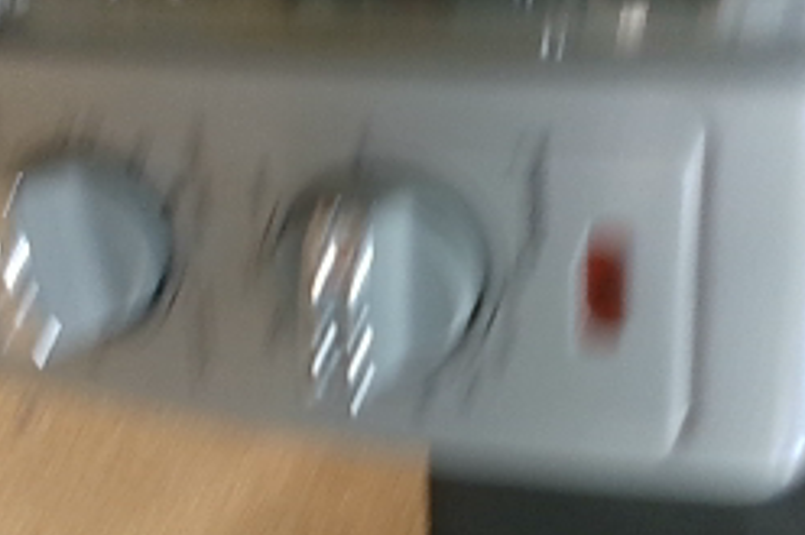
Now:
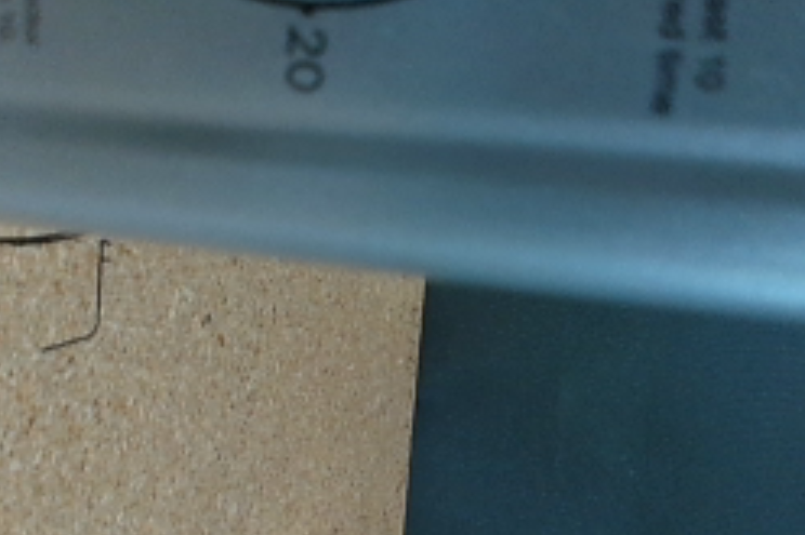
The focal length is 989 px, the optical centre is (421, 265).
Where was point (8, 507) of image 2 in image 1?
[101, 428]
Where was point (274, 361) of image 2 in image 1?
hidden
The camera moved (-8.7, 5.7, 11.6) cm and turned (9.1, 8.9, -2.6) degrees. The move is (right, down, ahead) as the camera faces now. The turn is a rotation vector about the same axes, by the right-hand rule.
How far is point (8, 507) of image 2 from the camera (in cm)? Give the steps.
Same point in image 1: (101, 428)
Lens distortion: small
Without the rotation = (101, 428) rotated by (-9.1, -8.9, 2.6) degrees = (-109, 592)
Shift in x = -109 - 8 = -117 px
Pixels from centre = -109 - 421 = -530 px
Depth = (focal length · move right - pixels from centre · move ahead) / shift = (989 · (-8.7) - (-530) · 11.6) / (-117) = (-8604.3 - (-6148)) / (-117) = -2456.3 / (-117) = 21.0 cm
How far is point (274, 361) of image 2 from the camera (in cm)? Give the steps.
Same point in image 1: hidden, so can't triangulate
Estimated depth ≈ 31.7 cm
